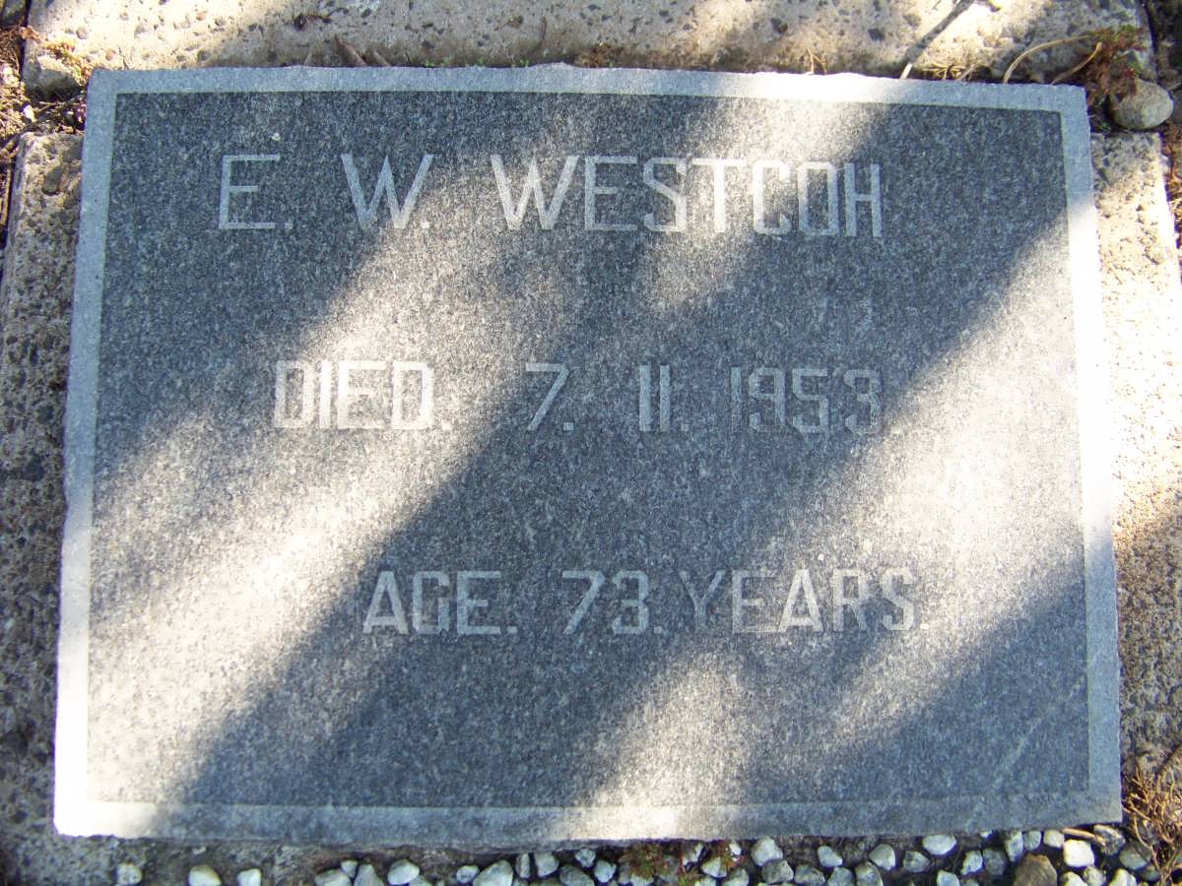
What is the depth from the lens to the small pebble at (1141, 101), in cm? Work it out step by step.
Opposite edges: (1110, 106), (1173, 106)
Physical size across the line of sight ≈ 4.1 cm
Size in the image = 1173 − 1110 = 63 px
Focal length ≈ 1230 px
Distance = focal length × physical size ÷ size in the image = 1230 × 4.1 ÷ 63 = 80.0 cm
